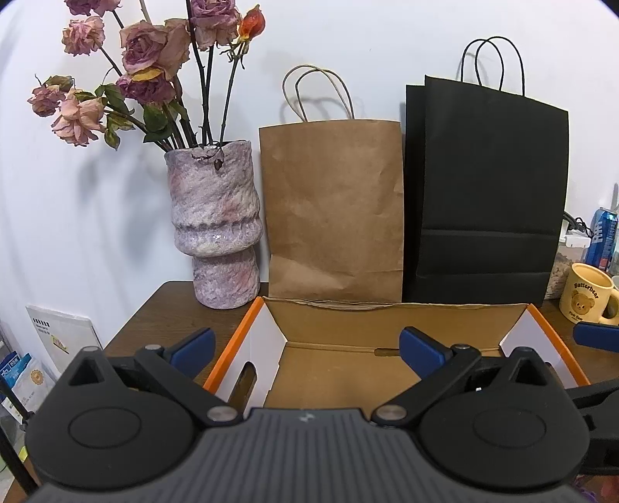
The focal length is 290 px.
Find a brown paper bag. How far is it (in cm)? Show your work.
Position in the image: (335, 209)
Opposite edges: (263, 184), (402, 183)
Size in the image = sqrt((402 - 263)^2 + (184 - 183)^2) = 139 px
Physical size ≈ 20.3 cm
Depth = focal length * physical size / size in the image = 290 * 20.3 / 139 = 42.4 cm
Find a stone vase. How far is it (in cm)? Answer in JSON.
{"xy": [215, 228], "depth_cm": 36.2}
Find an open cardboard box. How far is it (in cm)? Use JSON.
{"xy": [333, 310], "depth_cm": 31.3}
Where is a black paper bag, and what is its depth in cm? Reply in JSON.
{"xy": [488, 194], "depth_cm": 32.1}
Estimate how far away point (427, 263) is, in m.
0.364
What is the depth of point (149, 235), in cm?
51.0
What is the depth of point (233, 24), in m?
0.209
